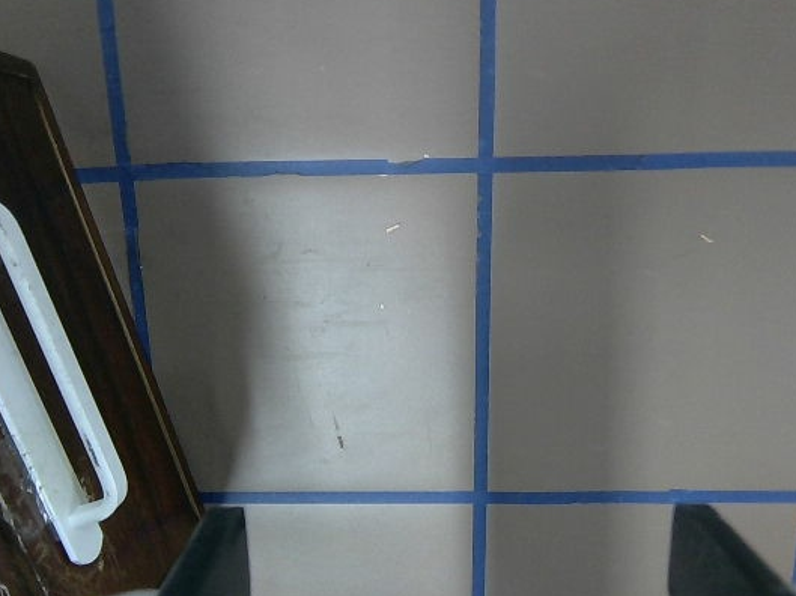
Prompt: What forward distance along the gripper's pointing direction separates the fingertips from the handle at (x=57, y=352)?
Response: 166 millimetres

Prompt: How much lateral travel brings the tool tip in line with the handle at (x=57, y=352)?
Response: 177 millimetres left

